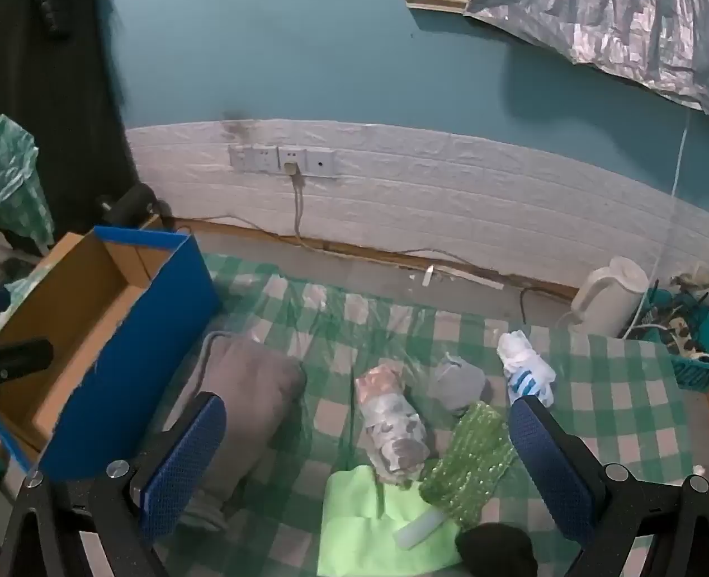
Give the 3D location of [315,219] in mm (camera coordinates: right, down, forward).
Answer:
(-120, -210, 1029)

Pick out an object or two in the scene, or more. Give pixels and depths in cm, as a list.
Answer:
- white kettle (611, 296): 64.7 cm
- green sequinned pouch (466, 459): 26.9 cm
- green-and-white checked plastic tablecloth (604, 386): 32.7 cm
- flat light green cloth (374, 531): 24.1 cm
- open cardboard box (100, 319): 42.3 cm
- balled grey sock (458, 380): 30.8 cm

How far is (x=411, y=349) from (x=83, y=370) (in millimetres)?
440

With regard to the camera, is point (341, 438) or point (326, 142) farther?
point (326, 142)

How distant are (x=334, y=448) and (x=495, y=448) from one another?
0.15 meters

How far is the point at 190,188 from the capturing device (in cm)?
108.4

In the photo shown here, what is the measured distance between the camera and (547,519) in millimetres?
240

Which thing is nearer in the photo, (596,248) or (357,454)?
(357,454)

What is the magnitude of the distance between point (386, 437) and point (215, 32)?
3.222ft

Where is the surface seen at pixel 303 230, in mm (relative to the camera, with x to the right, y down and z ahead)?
(-162, -182, 1074)

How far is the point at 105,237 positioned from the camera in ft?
1.36

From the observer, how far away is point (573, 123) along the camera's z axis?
0.59m

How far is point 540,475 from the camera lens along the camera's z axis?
0.08 m

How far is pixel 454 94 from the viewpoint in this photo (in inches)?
25.88

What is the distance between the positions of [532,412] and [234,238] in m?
1.18

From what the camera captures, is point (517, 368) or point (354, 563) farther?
point (517, 368)

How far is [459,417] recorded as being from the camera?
32.8 centimetres

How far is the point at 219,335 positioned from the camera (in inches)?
13.49
